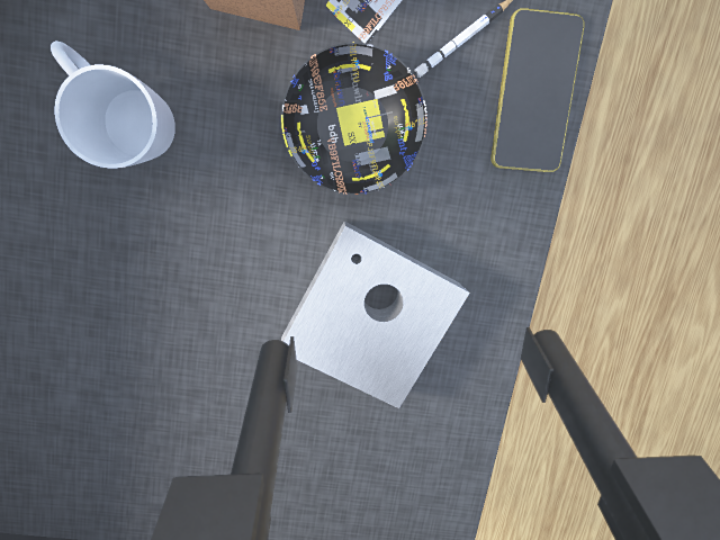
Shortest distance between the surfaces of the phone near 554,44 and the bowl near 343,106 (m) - 0.09 metres
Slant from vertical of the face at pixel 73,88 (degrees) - 4°
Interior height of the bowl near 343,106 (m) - 0.05 metres
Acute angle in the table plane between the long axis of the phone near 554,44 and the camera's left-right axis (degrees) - 85°
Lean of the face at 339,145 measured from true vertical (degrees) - 90°
